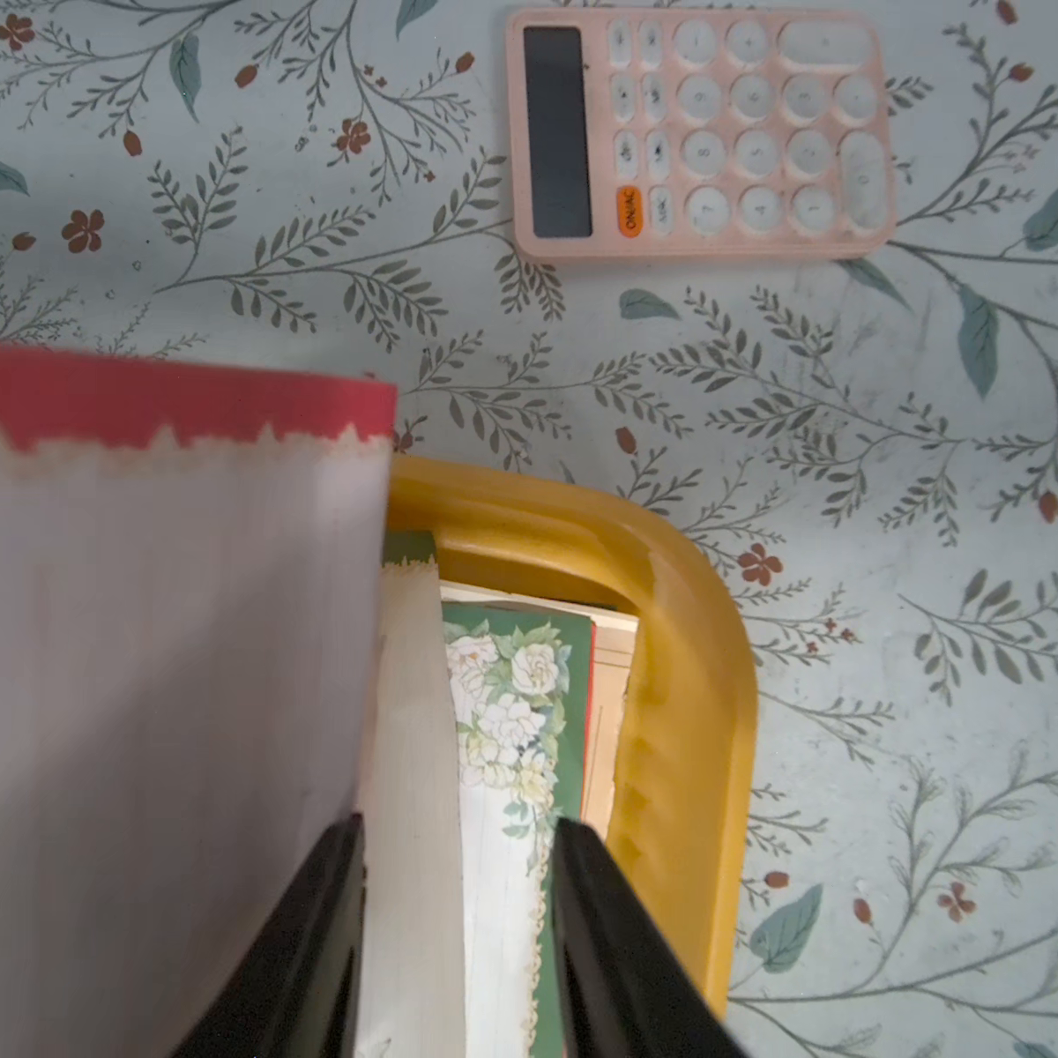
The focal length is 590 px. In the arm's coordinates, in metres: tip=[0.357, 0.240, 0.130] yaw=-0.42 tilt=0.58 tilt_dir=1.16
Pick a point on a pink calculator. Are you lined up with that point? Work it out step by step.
Pink calculator: pixel (699, 137)
Where the gripper would land: (472, 726)
Gap right in the image ≈ 0.079 m
Gap up in the image ≈ 0.193 m
Image right, in the arm's axes = (cos(yaw), sin(yaw)) = (cos(-0.42), sin(-0.42)) = (0.913, -0.408)
Image up, in the arm's axes = (-sin(yaw), cos(yaw)) = (0.408, 0.913)
Move = gap right · image right + gap up · image up = 0.079 · (0.913, -0.408) + 0.193 · (0.408, 0.913) = (0.151, 0.144) m
Goal = tip + move = (0.357, 0.240) + (0.151, 0.144) = (0.508, 0.384) m
Distance to move = √(0.151² + 0.144²) = 0.209 m
Lined up (within 0.02 m)? 0.209 ≥ 0.02, so no
